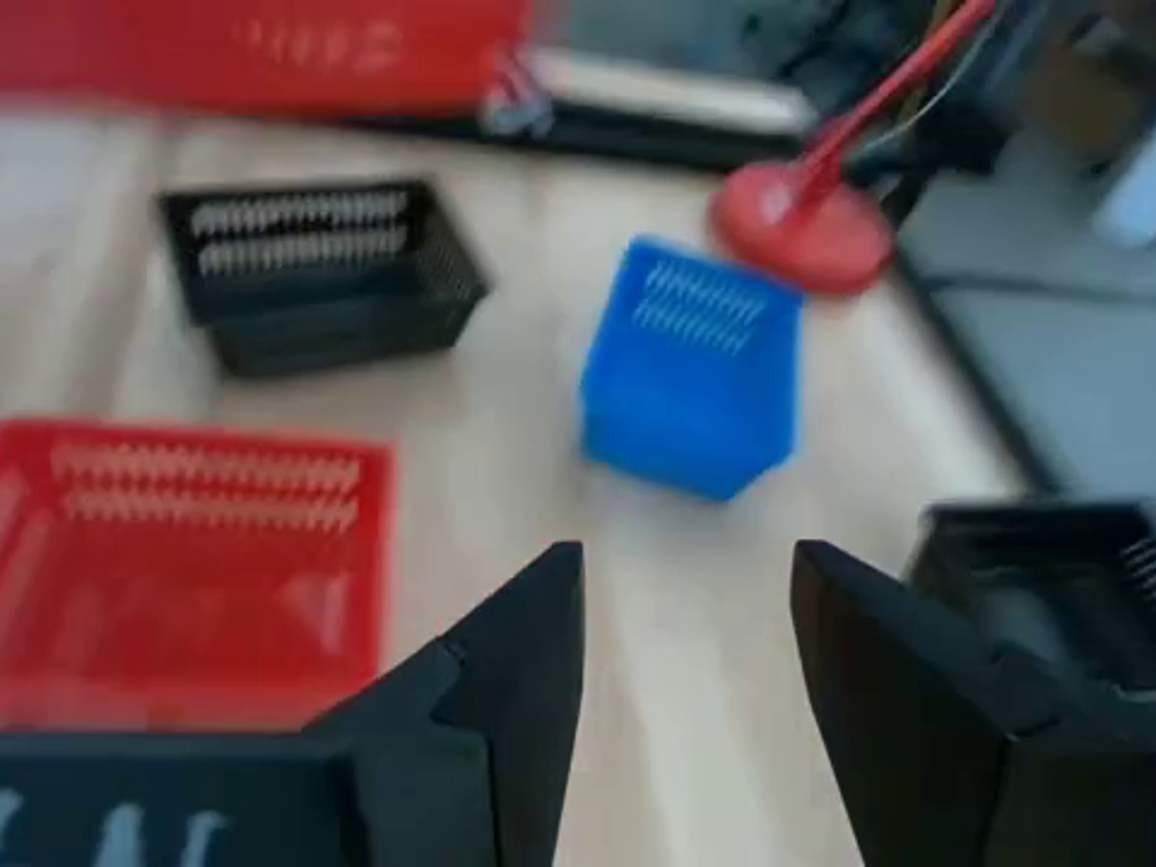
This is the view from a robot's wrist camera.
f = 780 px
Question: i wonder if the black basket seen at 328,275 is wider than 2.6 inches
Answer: Yes.

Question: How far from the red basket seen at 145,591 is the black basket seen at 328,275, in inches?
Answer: 8.9 inches.

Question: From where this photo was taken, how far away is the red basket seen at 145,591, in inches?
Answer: 12.8 inches.

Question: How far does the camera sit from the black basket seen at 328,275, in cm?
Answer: 48.0 centimeters.

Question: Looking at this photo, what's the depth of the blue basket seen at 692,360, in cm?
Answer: 51.4 centimeters.

